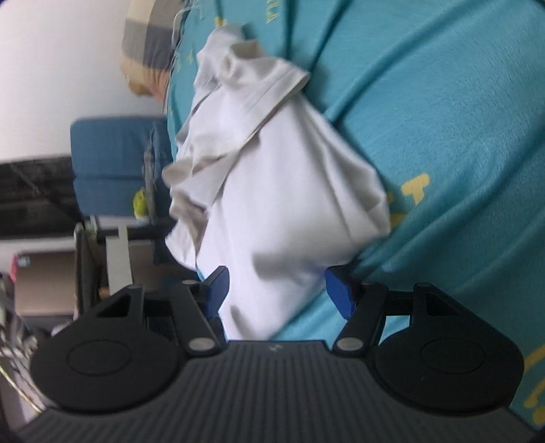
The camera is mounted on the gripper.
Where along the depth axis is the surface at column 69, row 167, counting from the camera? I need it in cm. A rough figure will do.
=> roughly 123 cm
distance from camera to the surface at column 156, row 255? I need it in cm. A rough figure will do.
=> roughly 128 cm
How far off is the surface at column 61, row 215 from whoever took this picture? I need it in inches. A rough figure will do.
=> roughly 56 in
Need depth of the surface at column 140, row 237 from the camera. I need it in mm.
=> roughly 851 mm
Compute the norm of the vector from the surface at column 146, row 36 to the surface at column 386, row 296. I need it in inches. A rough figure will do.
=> roughly 41 in
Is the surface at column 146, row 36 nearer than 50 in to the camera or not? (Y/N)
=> Y
